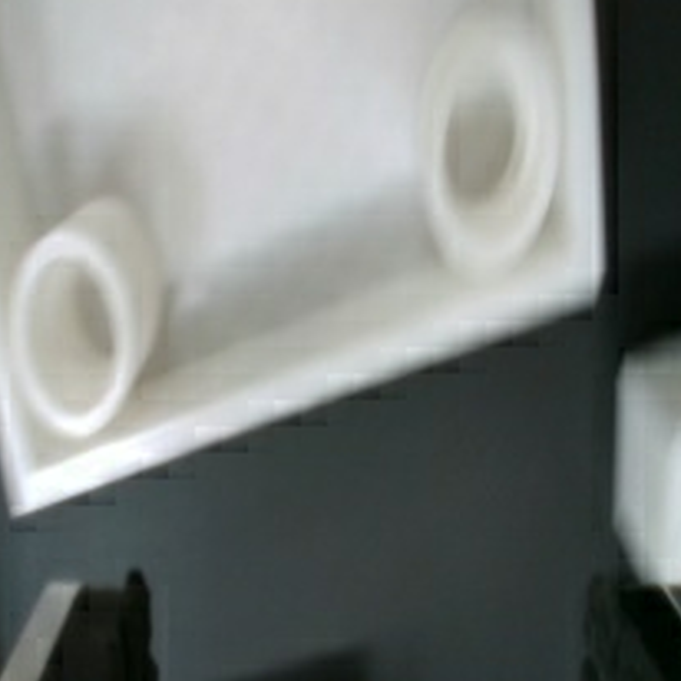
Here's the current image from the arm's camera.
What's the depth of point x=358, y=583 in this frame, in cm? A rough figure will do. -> Maybe 19 cm.
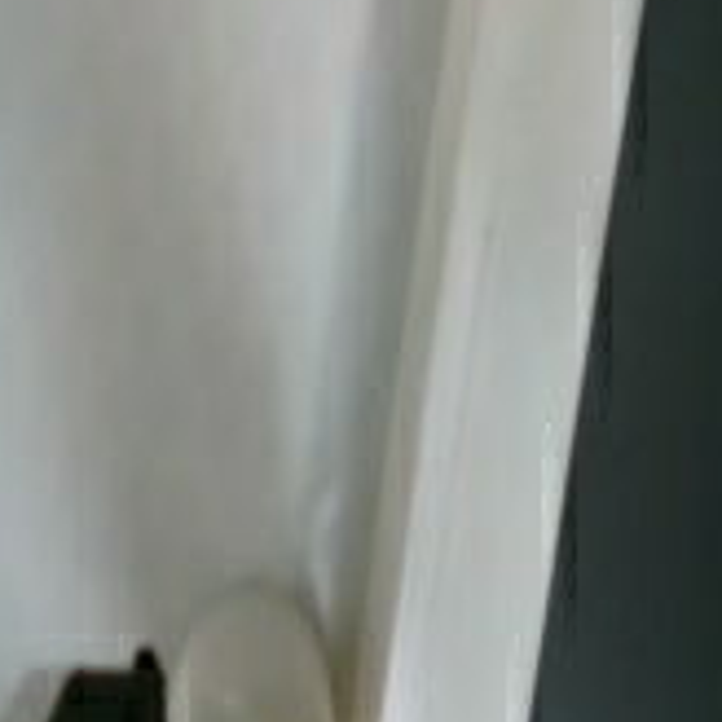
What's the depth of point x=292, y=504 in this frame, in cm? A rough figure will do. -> Maybe 14 cm.
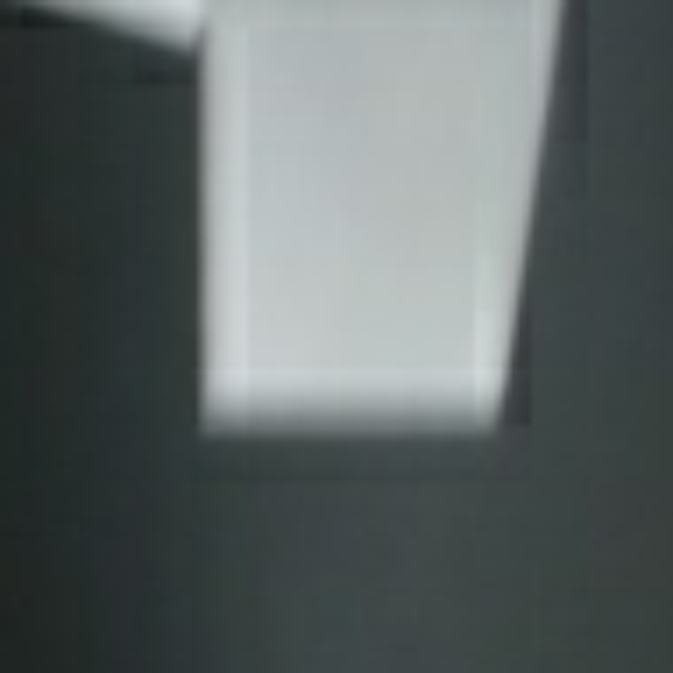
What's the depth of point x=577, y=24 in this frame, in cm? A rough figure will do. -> Maybe 23 cm.
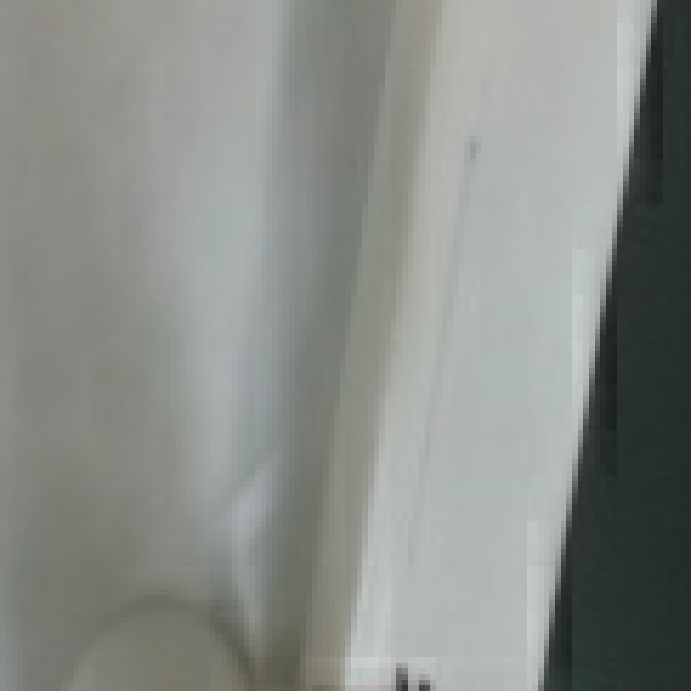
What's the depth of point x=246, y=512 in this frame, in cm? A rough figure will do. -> Maybe 14 cm.
